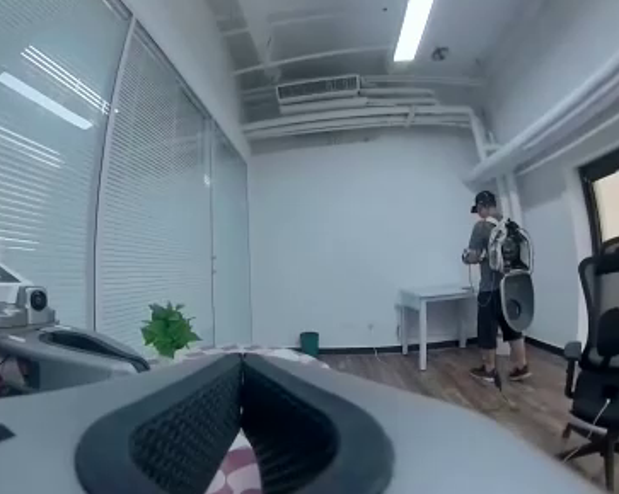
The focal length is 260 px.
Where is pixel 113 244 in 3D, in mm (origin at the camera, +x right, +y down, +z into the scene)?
(-773, 1, 835)

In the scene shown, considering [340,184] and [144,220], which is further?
[340,184]

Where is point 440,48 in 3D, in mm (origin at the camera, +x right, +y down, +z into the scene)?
(1360, -1839, 2031)

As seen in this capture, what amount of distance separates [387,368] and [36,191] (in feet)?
9.942

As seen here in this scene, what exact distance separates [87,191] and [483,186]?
404.3 cm

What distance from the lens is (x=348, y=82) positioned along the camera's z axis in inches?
97.67

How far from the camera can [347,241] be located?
3.210 m

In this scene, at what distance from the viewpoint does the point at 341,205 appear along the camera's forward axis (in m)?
3.248

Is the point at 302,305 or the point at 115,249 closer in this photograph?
the point at 115,249

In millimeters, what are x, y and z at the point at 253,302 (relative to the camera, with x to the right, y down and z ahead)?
(-692, 709, 3169)

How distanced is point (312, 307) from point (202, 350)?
211.0cm

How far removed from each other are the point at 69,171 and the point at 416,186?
3.456m

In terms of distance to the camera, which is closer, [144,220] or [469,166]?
[144,220]

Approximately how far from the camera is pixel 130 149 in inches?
36.76

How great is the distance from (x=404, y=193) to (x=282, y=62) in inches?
83.19

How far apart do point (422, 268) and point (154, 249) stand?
9.713 feet

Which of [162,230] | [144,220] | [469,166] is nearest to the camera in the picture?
[144,220]

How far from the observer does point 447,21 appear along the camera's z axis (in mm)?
2012

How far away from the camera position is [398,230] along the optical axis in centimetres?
320.2

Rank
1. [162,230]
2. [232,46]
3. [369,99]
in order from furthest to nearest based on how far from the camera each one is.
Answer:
[369,99] → [232,46] → [162,230]

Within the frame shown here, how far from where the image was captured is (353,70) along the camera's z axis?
287.3cm

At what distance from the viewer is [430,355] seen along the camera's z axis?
286.9 centimetres

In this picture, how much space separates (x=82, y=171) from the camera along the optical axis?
670 mm
